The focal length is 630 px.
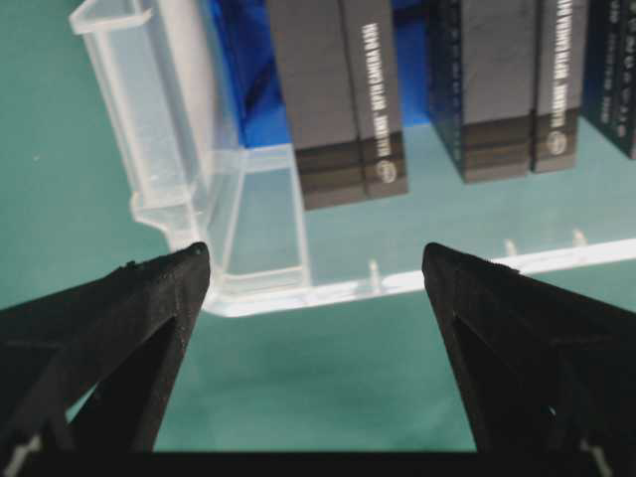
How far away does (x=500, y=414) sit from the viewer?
0.409ft

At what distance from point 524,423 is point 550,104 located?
0.20 m

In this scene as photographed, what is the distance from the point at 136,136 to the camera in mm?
239

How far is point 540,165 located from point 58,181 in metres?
0.30

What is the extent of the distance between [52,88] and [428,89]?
9.08 inches

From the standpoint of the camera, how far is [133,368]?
13.6cm

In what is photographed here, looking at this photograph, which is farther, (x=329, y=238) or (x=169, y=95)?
(x=329, y=238)

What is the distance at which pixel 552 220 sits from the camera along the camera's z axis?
11.64 inches

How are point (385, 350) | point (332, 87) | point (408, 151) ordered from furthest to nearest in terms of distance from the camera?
point (385, 350) → point (408, 151) → point (332, 87)

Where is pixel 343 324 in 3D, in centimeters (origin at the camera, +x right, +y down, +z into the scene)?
(2.8, 7.1, 49.6)

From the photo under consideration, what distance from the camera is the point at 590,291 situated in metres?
0.49

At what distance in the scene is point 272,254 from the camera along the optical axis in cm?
29.6

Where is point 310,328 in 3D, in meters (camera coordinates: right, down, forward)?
(0.002, 0.074, 0.497)

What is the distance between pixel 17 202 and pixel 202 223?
22.4 cm

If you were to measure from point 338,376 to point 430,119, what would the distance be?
0.791 ft

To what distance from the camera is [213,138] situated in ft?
1.00

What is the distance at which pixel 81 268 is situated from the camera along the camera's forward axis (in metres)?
0.46

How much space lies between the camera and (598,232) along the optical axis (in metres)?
0.28

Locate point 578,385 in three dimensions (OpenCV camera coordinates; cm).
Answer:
(3.7, 2.1, 8.7)

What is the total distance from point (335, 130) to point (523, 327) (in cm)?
20.3

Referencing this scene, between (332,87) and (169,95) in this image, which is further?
(332,87)

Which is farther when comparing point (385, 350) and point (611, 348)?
point (385, 350)

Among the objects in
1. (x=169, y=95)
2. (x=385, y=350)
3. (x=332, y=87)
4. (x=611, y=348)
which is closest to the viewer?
(x=611, y=348)
